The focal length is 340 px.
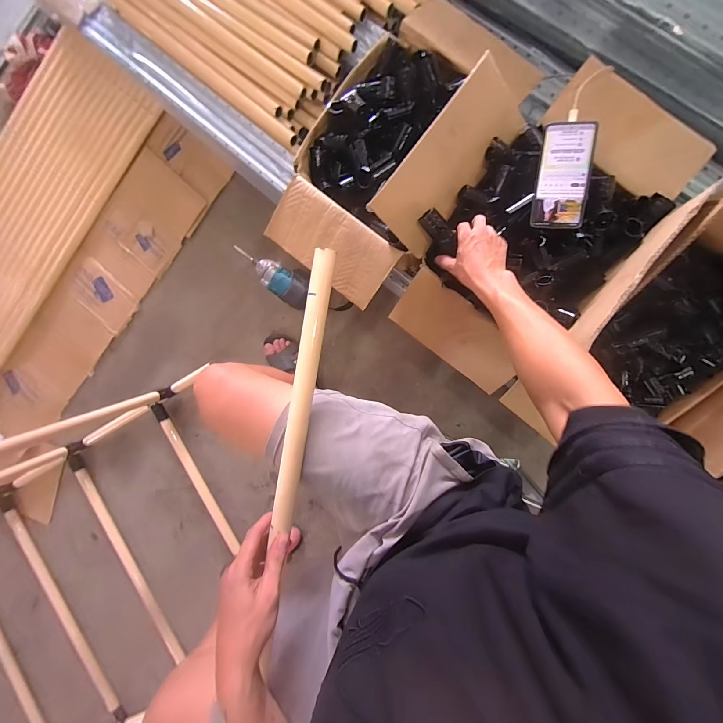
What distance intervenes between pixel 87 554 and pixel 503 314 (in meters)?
1.39

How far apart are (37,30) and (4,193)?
48.6 cm

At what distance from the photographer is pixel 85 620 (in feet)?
3.61

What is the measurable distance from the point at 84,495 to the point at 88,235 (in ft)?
2.60

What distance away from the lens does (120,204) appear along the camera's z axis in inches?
38.73

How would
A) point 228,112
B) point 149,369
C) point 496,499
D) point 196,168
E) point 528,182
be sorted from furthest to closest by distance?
point 149,369, point 196,168, point 228,112, point 528,182, point 496,499

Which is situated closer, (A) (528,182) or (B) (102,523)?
(A) (528,182)

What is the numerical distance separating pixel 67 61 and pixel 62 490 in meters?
1.26

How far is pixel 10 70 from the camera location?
101.1cm

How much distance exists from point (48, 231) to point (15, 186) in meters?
0.15

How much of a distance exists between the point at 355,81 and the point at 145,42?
0.57 metres

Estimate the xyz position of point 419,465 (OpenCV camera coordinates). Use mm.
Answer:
(78, 139, 453)

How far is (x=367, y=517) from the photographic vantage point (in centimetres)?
45.4

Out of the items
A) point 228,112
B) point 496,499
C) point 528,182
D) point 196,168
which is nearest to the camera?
point 496,499

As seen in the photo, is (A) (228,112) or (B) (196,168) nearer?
(A) (228,112)

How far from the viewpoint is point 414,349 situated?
896 mm

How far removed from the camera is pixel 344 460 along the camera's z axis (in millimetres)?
444

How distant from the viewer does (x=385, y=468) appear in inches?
17.64

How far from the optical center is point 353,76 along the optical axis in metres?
0.64

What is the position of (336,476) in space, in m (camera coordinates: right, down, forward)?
(-0.033, 0.150, 0.443)

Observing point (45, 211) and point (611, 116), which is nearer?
point (611, 116)

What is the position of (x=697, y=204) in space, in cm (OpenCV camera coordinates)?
(44.8, -20.9, 44.0)

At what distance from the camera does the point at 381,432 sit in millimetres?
464
